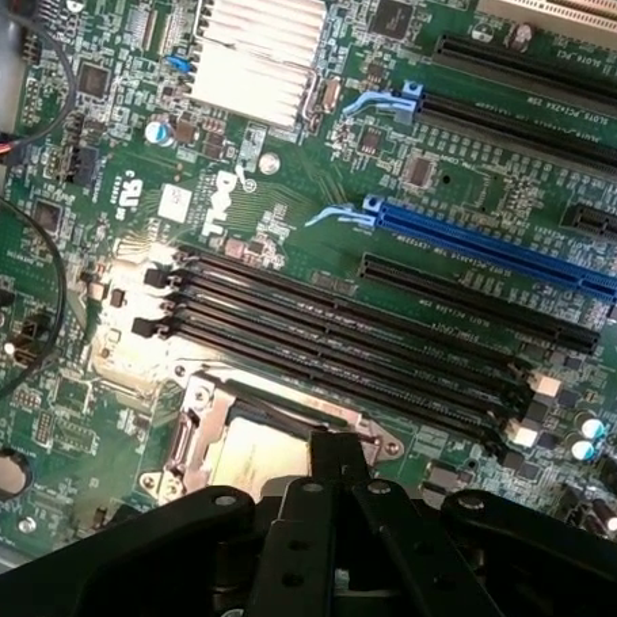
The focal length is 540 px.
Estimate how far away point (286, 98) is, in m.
0.192
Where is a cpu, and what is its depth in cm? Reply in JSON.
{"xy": [252, 457], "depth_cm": 22.0}
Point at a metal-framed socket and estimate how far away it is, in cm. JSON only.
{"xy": [198, 437], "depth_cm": 22.3}
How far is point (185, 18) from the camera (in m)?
0.200
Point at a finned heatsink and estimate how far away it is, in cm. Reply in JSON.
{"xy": [252, 65], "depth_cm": 19.2}
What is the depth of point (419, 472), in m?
0.217
